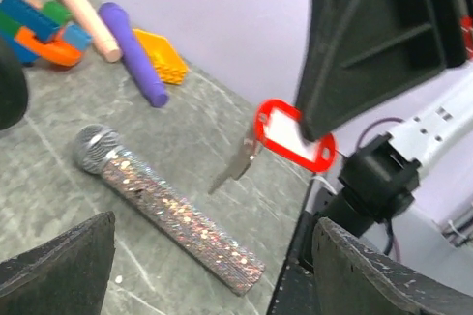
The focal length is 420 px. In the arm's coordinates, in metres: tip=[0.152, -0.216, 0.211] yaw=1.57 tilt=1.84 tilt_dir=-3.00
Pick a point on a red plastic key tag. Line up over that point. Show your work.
Red plastic key tag: pixel (280, 138)
Where the gripper would land: below the image
Offset right in the image ≈ 0.020 m
Offset up in the image ≈ 0.044 m
Image right, in the arm's axes = (cos(yaw), sin(yaw)) = (cos(1.57), sin(1.57)) = (0.001, 1.000)
Image up, in the arm's axes = (-sin(yaw), cos(yaw)) = (-1.000, 0.001)
Move = offset right · image right + offset up · image up = 0.020 · (0.001, 1.000) + 0.044 · (-1.000, 0.001) = (-0.044, 0.020) m
Target = tip + move = (0.152, -0.216) + (-0.044, 0.020) = (0.108, -0.196) m
Length of the move = √((-0.044)² + 0.020²) = 0.048 m
Lined up before moving (within 0.02 m)? 0.048 ≥ 0.02, so no
